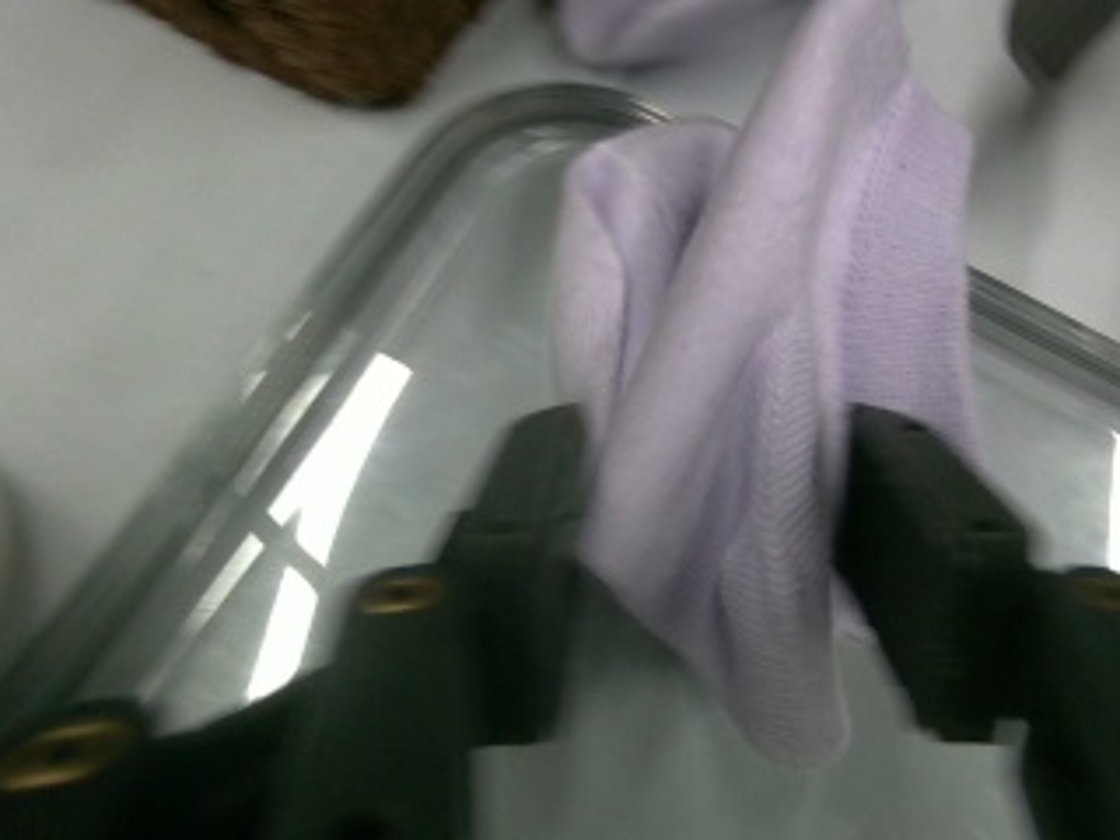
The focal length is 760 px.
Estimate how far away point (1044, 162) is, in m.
0.148
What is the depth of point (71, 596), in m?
0.101
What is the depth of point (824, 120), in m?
0.085
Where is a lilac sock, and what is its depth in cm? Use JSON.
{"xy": [775, 351], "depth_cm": 8.5}
